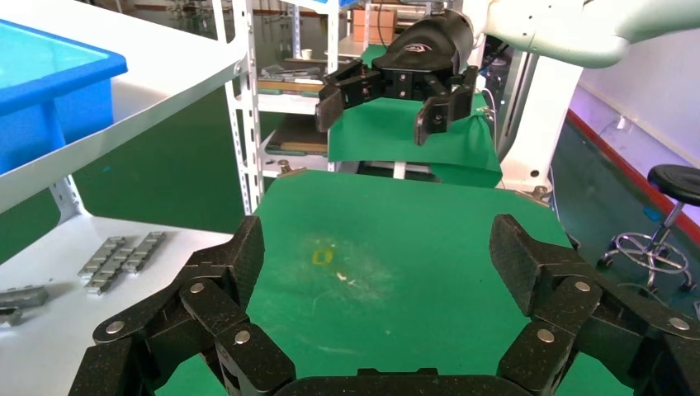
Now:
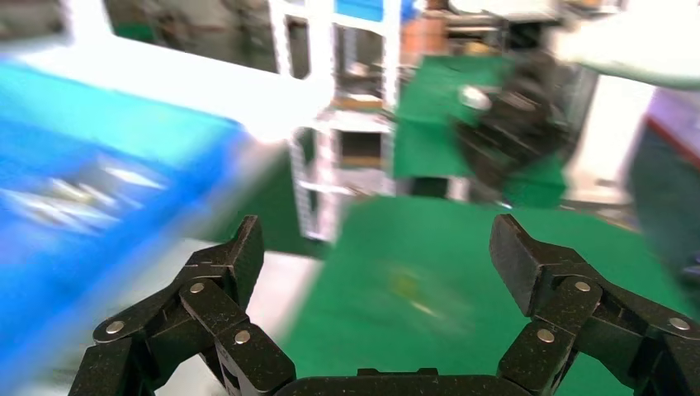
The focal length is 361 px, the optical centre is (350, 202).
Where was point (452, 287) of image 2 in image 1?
[375, 257]
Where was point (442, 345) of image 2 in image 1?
[358, 312]
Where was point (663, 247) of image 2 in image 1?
[583, 235]
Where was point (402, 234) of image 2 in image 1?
[329, 207]
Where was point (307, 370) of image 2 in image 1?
hidden
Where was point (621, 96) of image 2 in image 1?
[549, 91]
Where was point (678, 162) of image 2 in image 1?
[598, 159]
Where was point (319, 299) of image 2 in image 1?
hidden
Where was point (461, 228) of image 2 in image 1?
[390, 202]
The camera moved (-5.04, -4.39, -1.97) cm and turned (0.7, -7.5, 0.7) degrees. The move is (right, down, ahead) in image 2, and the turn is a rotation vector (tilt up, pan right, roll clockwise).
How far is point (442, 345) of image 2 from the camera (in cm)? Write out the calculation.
Match in image 1: (358, 312)
Lens distortion: small
With the camera's turn undone = (358, 312) rotated by (-0.7, 7.5, -0.7) degrees = (407, 318)
Shift in x = 407 − 442 = -35 px
Pixels from centre = 407 − 350 = 57 px
Depth = (focal length × move right − pixels from centre × move ahead) / shift = (361 × (-5.04) − 57 × (-1.97)) / (-35) = (-1819.44 − (-112.29)) / (-35) = -1707.15 / (-35) = 48.8 cm
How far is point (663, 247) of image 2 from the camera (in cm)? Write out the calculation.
Match in image 1: (583, 235)
Lens distortion: small
With the camera's turn undone = (583, 235) rotated by (-0.7, 7.5, -0.7) degrees = (657, 240)
Shift in y = 240 − 247 = -7 px, too small to triangulate
Estimated depth ≈ 177.3 cm
